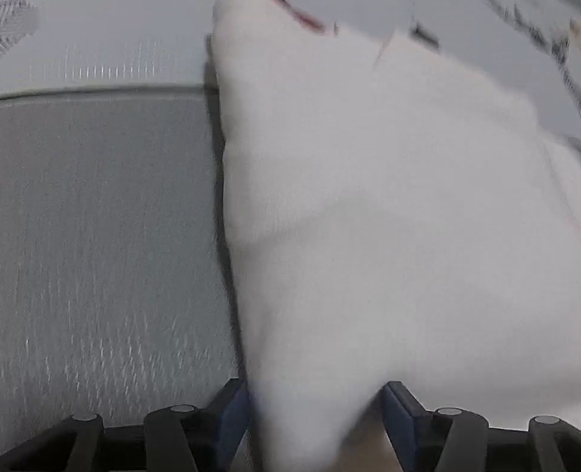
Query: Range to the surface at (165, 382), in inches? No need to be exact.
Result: 6
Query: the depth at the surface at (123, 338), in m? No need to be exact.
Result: 0.16
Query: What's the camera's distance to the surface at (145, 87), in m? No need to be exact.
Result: 0.21
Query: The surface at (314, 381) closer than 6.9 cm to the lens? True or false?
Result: False
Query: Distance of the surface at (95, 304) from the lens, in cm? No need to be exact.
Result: 17
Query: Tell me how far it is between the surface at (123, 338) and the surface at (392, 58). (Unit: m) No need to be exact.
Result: 0.21
